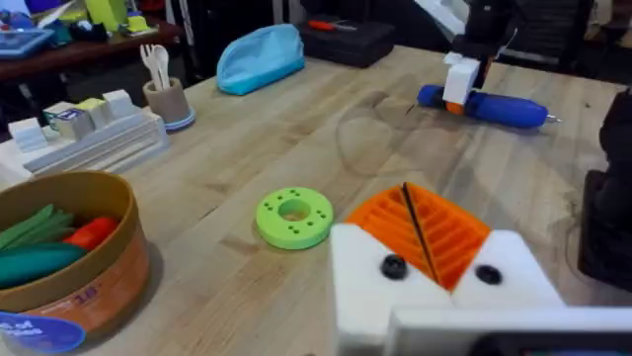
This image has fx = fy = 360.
| direct distance the spot at pixel [119, 281]–the spot at pixel [505, 32] (centimeters) | 57.1 |
| the spot at pixel [609, 128] vs the spot at pixel [505, 32] nearer camera | spot at pixel [609, 128] |
| larger camera distance the spot at pixel [119, 281] or the spot at pixel [138, 38] | spot at pixel [138, 38] |
| point-to-point distance the spot at pixel [77, 306]–the spot at pixel [110, 138] (centimeters) | 29.7 |
| distance from the spot at pixel [138, 38] to the spot at pixel [61, 175] (centimeters) | 124.3 |
| the spot at pixel [61, 175] compared to the spot at pixel [77, 306], nearer | spot at pixel [77, 306] |
| sensor-to-spot at pixel [110, 138] distance (centimeters) | 50.0 |
